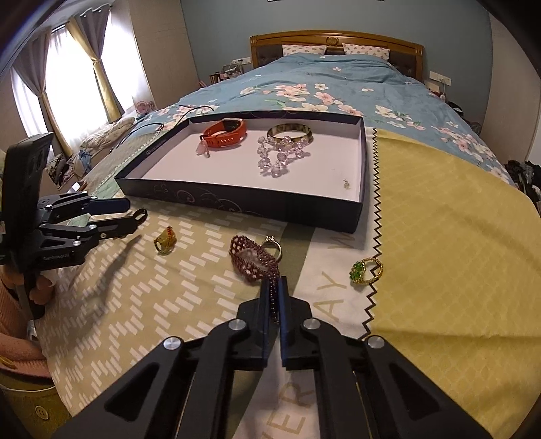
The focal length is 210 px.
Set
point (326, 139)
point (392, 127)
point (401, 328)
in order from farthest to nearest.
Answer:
point (392, 127), point (326, 139), point (401, 328)

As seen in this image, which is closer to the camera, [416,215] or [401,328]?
[401,328]

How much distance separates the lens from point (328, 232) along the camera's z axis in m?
0.154

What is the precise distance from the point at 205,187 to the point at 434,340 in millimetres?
206

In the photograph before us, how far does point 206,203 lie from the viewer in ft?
0.610

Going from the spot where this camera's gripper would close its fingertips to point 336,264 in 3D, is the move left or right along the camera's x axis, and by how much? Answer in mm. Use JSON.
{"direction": "right", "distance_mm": 43}

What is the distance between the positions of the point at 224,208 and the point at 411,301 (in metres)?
0.167

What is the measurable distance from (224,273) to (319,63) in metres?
1.863

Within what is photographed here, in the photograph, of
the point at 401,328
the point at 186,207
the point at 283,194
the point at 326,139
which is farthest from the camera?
the point at 326,139

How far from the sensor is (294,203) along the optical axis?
0.485 feet

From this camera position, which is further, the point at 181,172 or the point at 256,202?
the point at 181,172

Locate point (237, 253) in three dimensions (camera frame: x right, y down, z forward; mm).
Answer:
(-24, 13, 142)

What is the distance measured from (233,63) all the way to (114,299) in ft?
9.105

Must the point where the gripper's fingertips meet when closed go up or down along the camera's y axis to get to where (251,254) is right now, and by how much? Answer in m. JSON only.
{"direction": "up", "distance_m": 0.023}

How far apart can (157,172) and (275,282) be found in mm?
245

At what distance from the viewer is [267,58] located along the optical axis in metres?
1.635

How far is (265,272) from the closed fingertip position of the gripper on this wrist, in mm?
13

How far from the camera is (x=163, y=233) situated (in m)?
0.166

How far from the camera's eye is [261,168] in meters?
0.220

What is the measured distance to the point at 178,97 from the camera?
2.044 meters

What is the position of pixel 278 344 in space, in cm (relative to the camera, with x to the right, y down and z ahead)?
(0.4, 6.4, 10.8)

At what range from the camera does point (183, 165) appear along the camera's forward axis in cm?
25.4

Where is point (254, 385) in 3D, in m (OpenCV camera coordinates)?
(-0.010, 0.085, 0.093)

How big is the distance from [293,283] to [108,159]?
1.731ft

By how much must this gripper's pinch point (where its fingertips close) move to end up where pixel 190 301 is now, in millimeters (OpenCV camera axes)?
(-58, 11, 3)

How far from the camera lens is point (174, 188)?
0.183m
